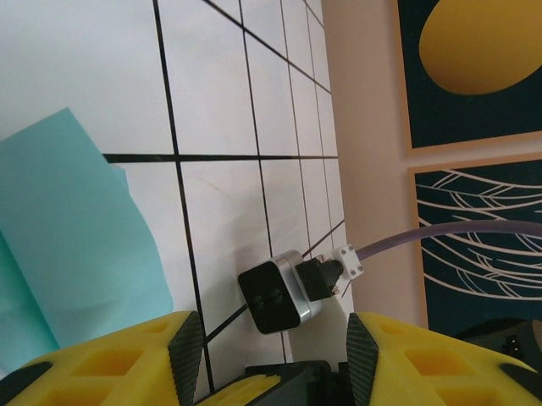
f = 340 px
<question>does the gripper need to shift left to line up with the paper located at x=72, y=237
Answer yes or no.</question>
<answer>yes</answer>
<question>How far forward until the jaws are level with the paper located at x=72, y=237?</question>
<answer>About 0.031 metres along the axis.</answer>
